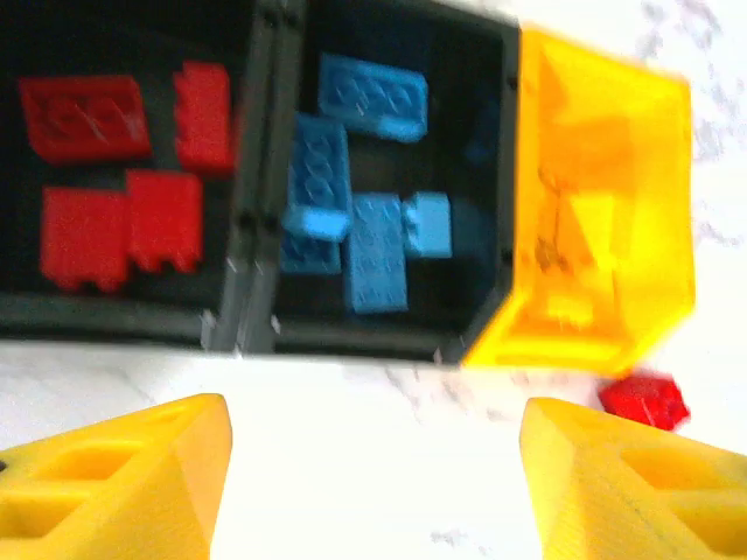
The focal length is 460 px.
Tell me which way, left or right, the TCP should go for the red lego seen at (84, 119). left
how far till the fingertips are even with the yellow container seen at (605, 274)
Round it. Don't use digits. nineteen centimetres
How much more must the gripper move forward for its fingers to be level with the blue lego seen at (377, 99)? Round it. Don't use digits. twenty-one centimetres
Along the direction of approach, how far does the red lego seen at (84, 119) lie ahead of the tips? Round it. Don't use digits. fifteen centimetres
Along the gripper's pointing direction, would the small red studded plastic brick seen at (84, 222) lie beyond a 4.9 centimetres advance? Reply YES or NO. YES
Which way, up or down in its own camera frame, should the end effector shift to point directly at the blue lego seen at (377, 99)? up
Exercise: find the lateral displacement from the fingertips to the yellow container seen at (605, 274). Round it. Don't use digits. fourteen centimetres right
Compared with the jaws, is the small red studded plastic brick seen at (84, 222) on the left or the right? left
